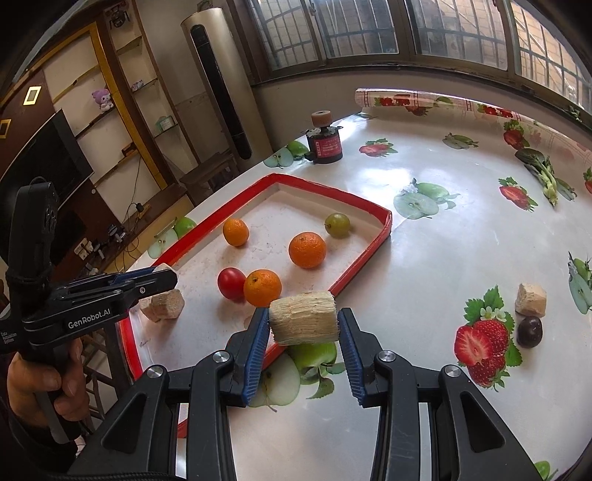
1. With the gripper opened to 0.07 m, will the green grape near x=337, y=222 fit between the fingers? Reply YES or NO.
YES.
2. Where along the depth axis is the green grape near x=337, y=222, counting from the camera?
Approx. 23.5 cm.
